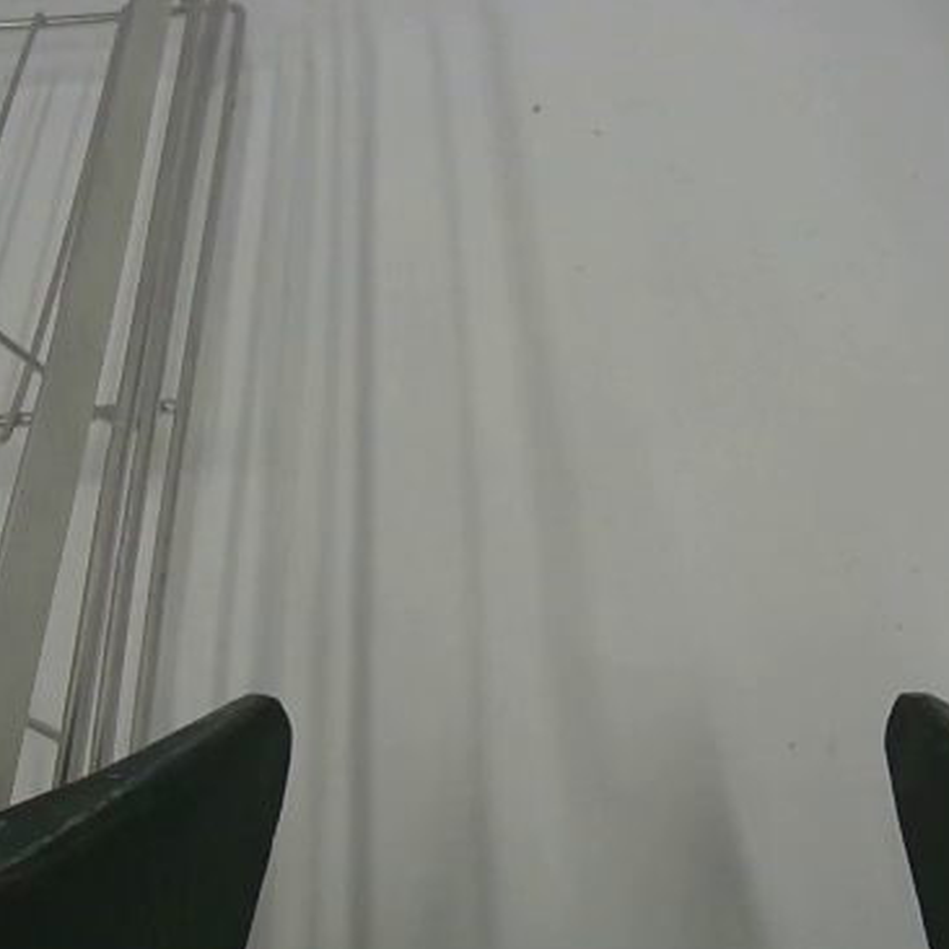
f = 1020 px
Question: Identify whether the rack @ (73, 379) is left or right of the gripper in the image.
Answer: left

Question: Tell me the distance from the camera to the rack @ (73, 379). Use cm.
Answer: roughly 28.7 centimetres

